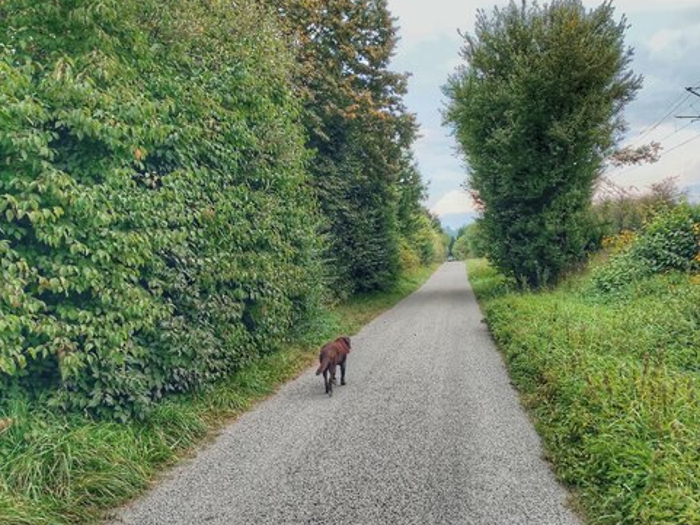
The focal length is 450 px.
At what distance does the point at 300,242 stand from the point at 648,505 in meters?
5.92

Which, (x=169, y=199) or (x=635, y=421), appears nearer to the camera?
(x=635, y=421)

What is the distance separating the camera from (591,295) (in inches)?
352

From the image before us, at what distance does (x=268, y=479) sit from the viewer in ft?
11.5

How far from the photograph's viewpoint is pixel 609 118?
1116cm

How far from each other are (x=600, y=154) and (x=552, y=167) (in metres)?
1.37

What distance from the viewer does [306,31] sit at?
499 inches

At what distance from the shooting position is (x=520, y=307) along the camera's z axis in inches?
355

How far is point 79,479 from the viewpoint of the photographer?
10.6 feet

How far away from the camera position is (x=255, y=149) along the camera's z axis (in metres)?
6.24

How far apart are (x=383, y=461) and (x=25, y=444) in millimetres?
2600

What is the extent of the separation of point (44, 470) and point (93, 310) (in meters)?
1.20

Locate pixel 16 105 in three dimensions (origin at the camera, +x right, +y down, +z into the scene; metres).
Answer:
(-2.29, -1.08, 3.33)

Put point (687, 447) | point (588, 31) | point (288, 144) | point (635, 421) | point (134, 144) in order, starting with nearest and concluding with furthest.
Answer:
point (687, 447), point (635, 421), point (134, 144), point (288, 144), point (588, 31)

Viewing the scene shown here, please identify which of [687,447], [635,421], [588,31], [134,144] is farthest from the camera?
[588,31]

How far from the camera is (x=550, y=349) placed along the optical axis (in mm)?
5684

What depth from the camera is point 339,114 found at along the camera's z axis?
1257 cm

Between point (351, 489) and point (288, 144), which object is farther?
point (288, 144)

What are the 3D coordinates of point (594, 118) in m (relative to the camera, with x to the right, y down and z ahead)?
(6.20, -3.64, 10.94)

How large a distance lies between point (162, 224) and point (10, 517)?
98.3 inches

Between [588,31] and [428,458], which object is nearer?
[428,458]

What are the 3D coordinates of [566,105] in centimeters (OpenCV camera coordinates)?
(562, -405, 1123)

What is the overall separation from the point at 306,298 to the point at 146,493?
15.5 ft
